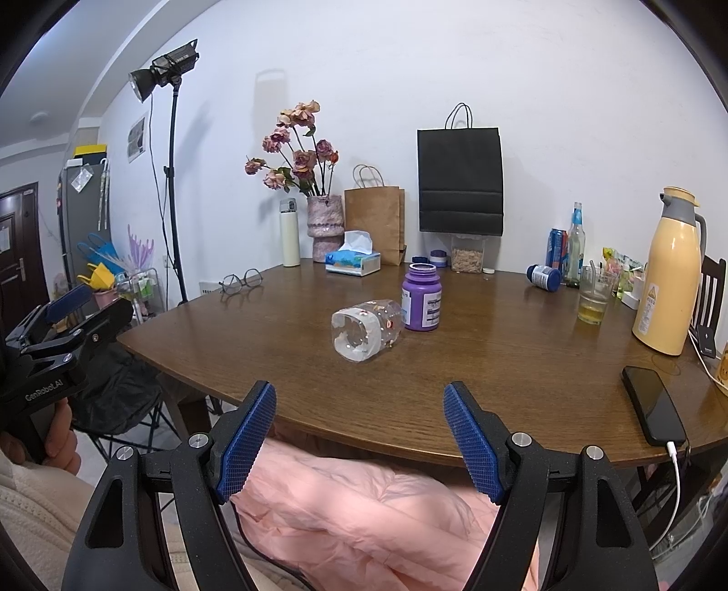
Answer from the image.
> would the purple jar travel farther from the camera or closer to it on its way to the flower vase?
Farther.
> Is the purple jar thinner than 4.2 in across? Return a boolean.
True
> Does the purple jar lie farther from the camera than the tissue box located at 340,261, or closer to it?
Closer.
